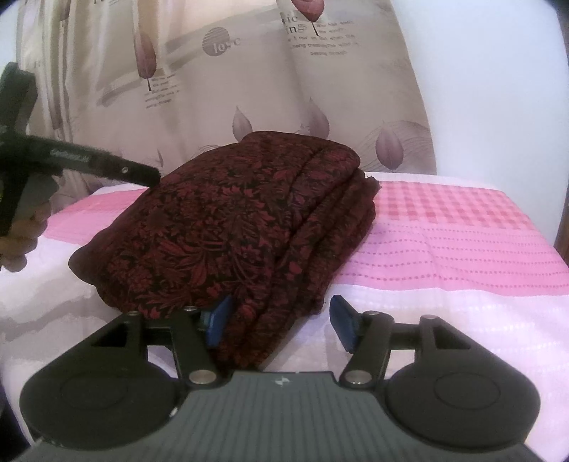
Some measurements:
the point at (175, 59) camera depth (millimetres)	512
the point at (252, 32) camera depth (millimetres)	434
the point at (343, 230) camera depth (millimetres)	210
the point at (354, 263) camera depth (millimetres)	241
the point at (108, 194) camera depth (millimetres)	635
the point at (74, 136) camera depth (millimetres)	694
